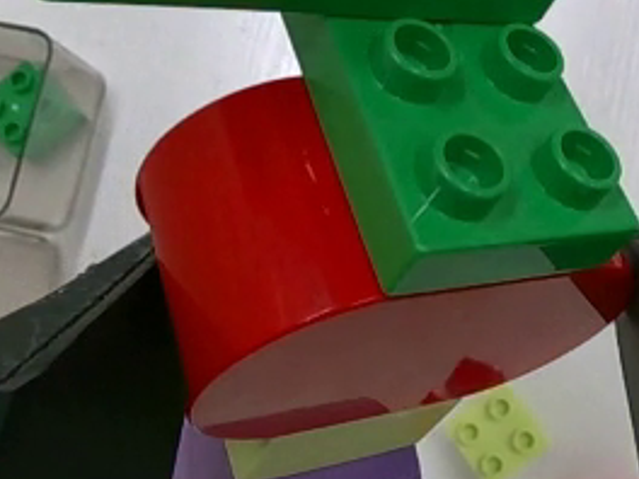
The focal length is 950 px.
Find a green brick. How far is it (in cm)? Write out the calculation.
Position in the image: (475, 175)
Endpoints: (428, 24), (518, 279)
Size in the image = √((518 - 428)² + (279 - 24)²) = 270 px
True size ≈ 3.1 cm
Distance = focal length · true size / size in the image = 950 · 3.1 / 270 = 10.9 cm
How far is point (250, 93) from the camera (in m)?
0.115
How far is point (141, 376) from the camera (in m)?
0.117
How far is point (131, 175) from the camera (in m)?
0.422
